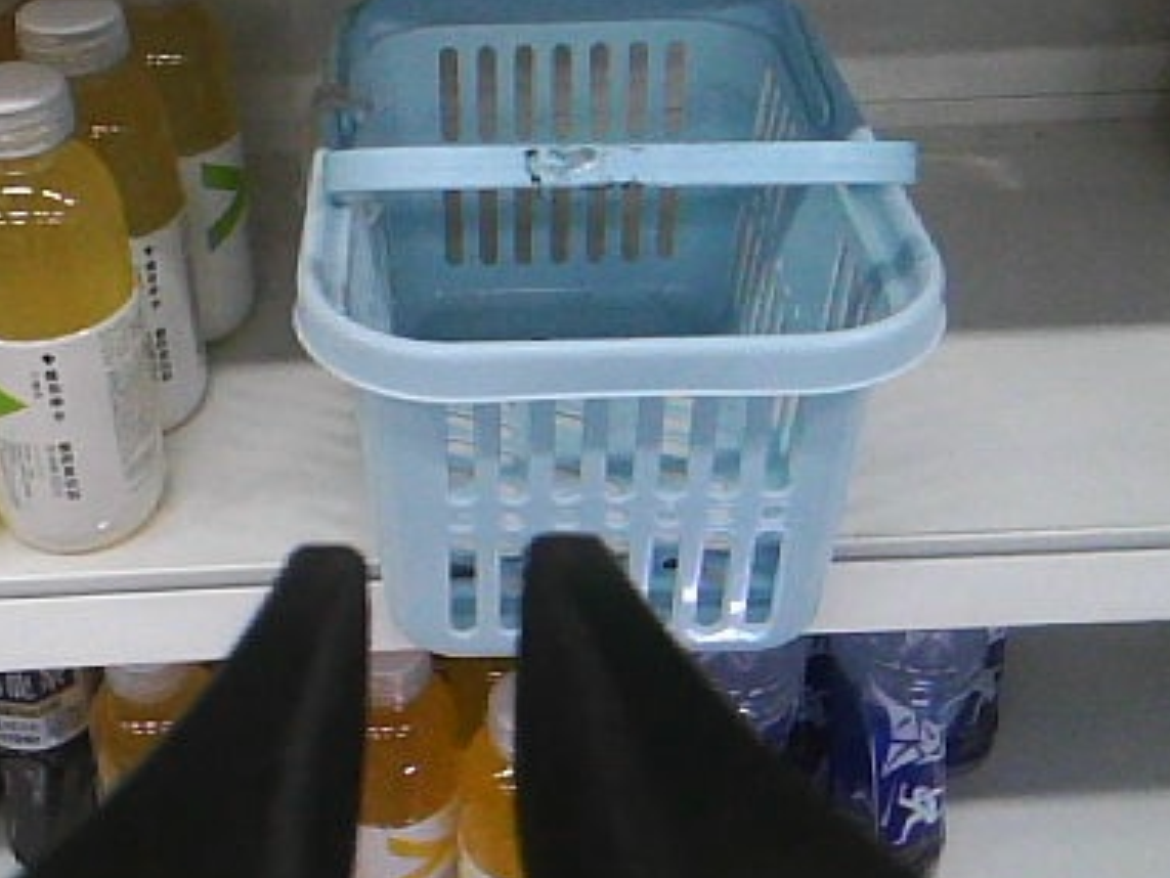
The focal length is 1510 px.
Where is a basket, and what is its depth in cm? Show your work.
Position in the image: (621, 345)
Edges: (302, 239), (883, 383)
Size in pixels = sqrt((883 - 302)**2 + (383 - 239)**2) = 599 px
Actual size ~ 18.1 cm
Depth = focal length * actual size / size in pixels = 1510 * 18.1 / 599 = 45.6 cm
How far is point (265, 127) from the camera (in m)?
0.841
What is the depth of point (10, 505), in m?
0.565
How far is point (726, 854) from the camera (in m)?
0.075
